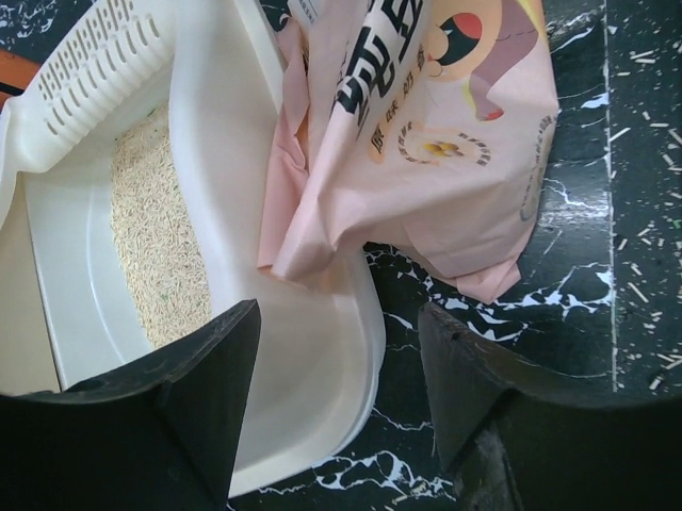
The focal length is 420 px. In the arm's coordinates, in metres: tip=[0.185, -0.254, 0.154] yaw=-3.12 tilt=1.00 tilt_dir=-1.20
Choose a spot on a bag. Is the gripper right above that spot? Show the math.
Bag: at (416, 130)
Going straight down, the gripper lands at: (439, 299)
Gap right in the image ≈ 0.019 m, ignoring height (the point only appears left of the landing spot because of the viewpoint)
Gap up in the image ≈ 0.076 m
Image right, in the arm's axes = (cos(yaw), sin(yaw)) = (cos(-3.12), sin(-3.12)) = (-1.000, -0.022)
Image up, in the arm's axes = (-sin(yaw), cos(yaw)) = (0.022, -1.000)
Move = gap right × image right + gap up × image up = 0.019 × (-1.000, -0.022) + 0.076 × (0.022, -1.000) = (-0.017, -0.076) m
Goal = tip + move = (0.185, -0.254) + (-0.017, -0.076) = (0.168, -0.330) m
Length of the move = √((-0.017)² + (-0.076)²) = 0.078 m
Lined up (within 0.02 m)? 0.078 ≥ 0.02, so no
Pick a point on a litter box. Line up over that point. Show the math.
Litter box: at (218, 77)
Going straight down, the gripper lands at: (439, 299)
Gap right in the image ≈ -0.077 m
Gap up in the image ≈ 0.112 m
Image right, in the arm's axes = (cos(yaw), sin(yaw)) = (cos(-3.12), sin(-3.12)) = (-1.000, -0.022)
Image up, in the arm's axes = (-sin(yaw), cos(yaw)) = (0.022, -1.000)
Move = gap right × image right + gap up × image up = -0.077 × (-1.000, -0.022) + 0.112 × (0.022, -1.000) = (0.079, -0.110) m
Goal = tip + move = (0.185, -0.254) + (0.079, -0.110) = (0.264, -0.364) m
Length of the move = √(0.079² + (-0.110)²) = 0.135 m
Lined up before the move (within 0.02 m)? 0.135 ≥ 0.02, so no
